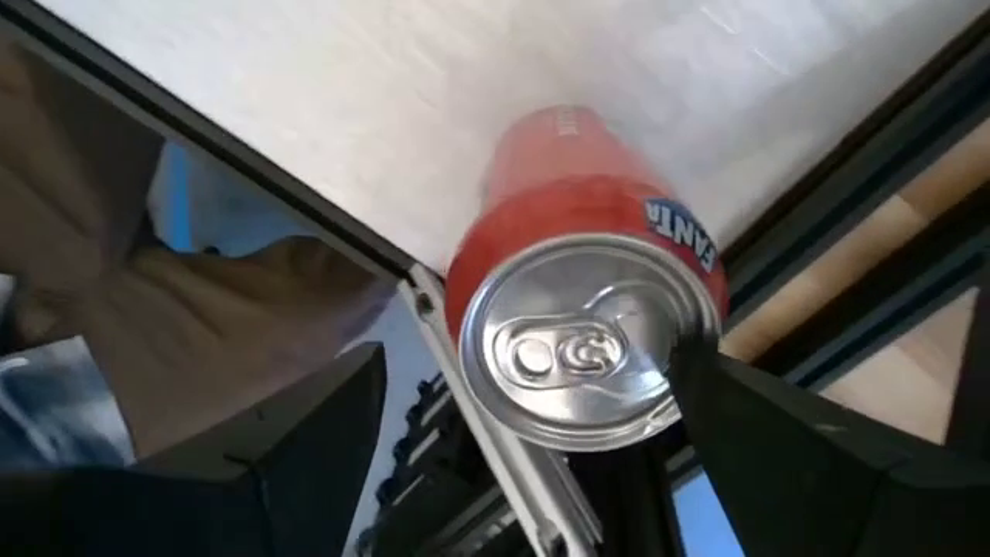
From the current fingertip position, the red can at pixel (590,310) is reached by moving 7 millimetres right, 15 millimetres up and 4 millimetres back.
